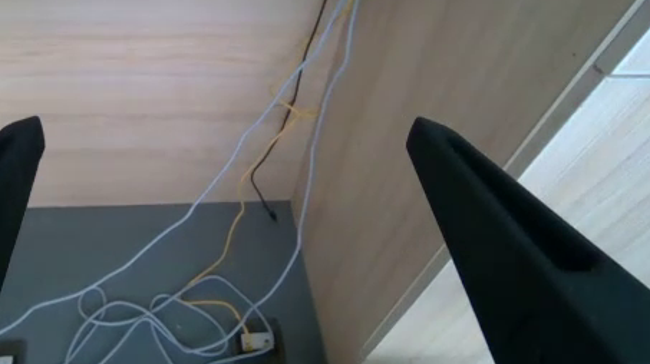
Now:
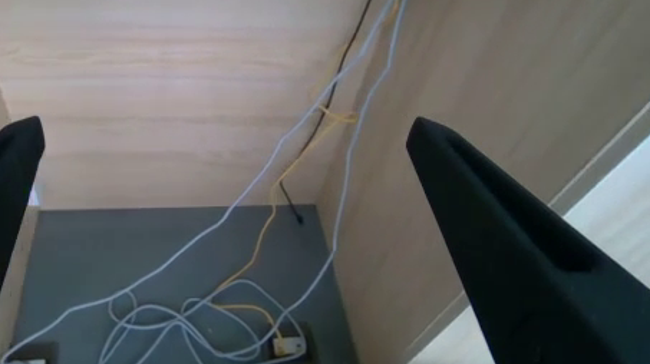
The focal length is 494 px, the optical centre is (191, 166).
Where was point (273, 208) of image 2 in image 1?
[241, 205]
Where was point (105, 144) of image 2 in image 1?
[73, 140]
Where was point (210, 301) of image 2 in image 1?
[179, 297]
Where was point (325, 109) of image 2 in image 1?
[289, 105]
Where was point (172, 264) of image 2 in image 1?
[143, 260]
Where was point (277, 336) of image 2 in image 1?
[244, 331]
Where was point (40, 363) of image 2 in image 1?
[8, 360]
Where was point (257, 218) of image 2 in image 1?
[224, 215]
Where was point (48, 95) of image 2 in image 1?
[14, 92]
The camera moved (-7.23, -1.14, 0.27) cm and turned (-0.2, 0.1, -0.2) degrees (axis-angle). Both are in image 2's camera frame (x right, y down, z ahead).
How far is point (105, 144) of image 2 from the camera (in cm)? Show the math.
Same point in image 1: (73, 140)
Lens distortion: small
Without the rotation = (73, 140) rotated by (0.2, -0.1, 0.2) degrees = (72, 138)
Disparity in x = 72 - 105 = -33 px
Pixels from centre = 72 - 191 = -119 px
Depth = (focal length * move right - pixels from centre * move ahead) / disparity = (494 * (-7.23) - (-119) * 0.27) / (-33) = (-3571.62 - (-32.13)) / (-33) = -3539.49 / (-33) = 107.3 cm
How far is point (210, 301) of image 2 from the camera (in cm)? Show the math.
Same point in image 1: (179, 297)
Lens distortion: small
Without the rotation = (179, 297) rotated by (0.2, -0.1, 0.2) degrees = (178, 295)
Disparity in x = 178 - 210 = -32 px
Pixels from centre = 178 - 191 = -13 px
Depth = (focal length * move right - pixels from centre * move ahead) / disparity = (494 * (-7.23) - (-13) * 0.27) / (-32) = (-3571.62 - (-3.51)) / (-32) = -3568.11 / (-32) = 111.5 cm
